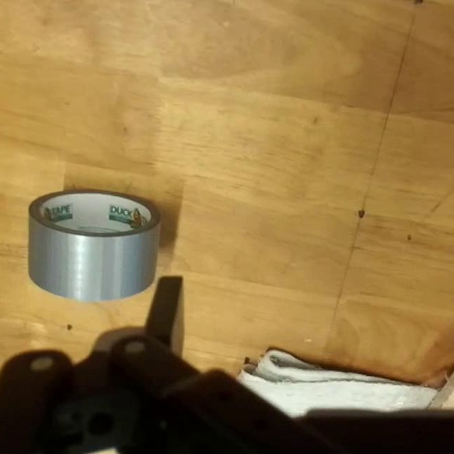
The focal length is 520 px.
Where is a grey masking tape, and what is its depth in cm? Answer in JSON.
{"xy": [96, 265], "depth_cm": 33.8}
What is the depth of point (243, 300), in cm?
43.9
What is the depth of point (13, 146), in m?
0.407
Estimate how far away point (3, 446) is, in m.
0.085
